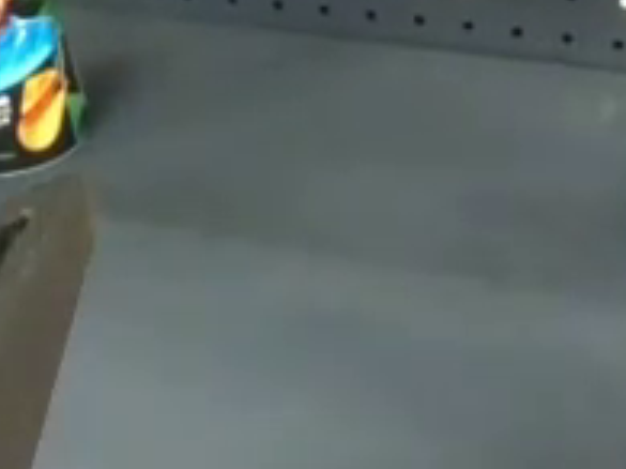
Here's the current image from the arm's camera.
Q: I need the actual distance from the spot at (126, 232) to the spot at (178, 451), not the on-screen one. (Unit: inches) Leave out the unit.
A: 4.5
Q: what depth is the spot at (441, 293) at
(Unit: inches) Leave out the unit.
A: 15.8
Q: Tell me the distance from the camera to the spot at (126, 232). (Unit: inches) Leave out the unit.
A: 17.4
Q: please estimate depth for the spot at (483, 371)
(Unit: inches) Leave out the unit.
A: 14.7
